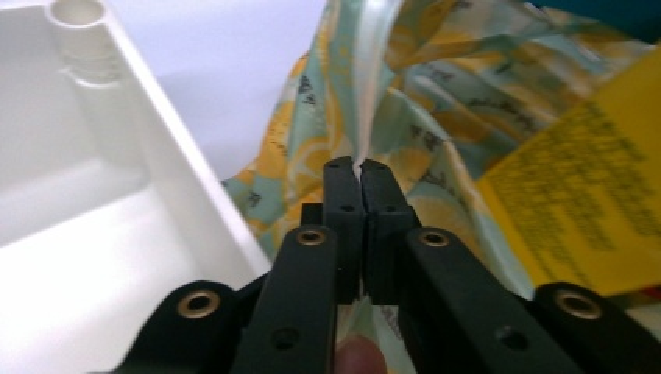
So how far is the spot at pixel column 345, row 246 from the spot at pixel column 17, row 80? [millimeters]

About 135 millimeters.

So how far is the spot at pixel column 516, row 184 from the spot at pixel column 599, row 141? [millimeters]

About 23 millimeters.

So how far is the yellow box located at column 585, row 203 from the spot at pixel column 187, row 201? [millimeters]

About 114 millimeters.

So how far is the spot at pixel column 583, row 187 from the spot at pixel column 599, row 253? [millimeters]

About 16 millimeters.

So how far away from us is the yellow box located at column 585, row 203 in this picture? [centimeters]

About 7.8 centimeters.

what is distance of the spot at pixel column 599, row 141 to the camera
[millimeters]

It's roughly 72 millimeters from the lens.

